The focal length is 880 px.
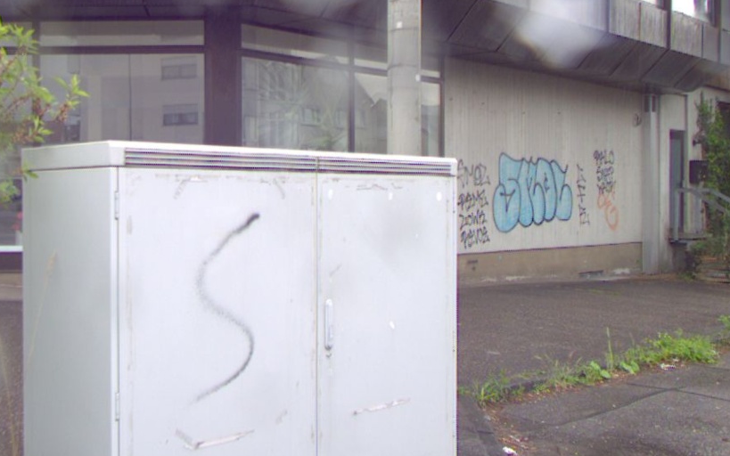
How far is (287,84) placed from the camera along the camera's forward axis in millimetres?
11423

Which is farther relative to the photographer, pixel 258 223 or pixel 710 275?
pixel 710 275

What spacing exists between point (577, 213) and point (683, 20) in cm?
379

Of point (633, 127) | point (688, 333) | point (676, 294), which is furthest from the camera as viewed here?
point (633, 127)

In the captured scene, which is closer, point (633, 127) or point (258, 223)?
point (258, 223)

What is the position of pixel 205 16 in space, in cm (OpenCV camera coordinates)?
(-186, -238, 1012)

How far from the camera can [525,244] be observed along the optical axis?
15.7 m

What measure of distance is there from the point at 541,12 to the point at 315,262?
10809 mm

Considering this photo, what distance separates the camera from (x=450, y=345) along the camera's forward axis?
27.6 ft

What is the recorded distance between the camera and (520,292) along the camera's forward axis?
1315 cm

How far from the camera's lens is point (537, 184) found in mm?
15947

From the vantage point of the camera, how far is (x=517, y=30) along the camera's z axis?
13.3 meters

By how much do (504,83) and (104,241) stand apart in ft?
43.3

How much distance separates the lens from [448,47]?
13399 millimetres

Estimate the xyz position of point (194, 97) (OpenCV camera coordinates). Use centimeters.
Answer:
(-199, -147, 1014)

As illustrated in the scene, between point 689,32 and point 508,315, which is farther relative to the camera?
point 689,32

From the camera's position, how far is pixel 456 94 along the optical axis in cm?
1399

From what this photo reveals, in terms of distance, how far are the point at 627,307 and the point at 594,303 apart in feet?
1.58

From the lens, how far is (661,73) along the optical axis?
17.5 metres

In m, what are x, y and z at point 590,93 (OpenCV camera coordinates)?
(4.03, -2.40, 17.47)

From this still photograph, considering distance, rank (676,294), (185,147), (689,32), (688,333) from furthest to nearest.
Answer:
1. (689,32)
2. (676,294)
3. (688,333)
4. (185,147)

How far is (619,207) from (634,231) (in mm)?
756

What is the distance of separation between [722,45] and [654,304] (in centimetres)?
762
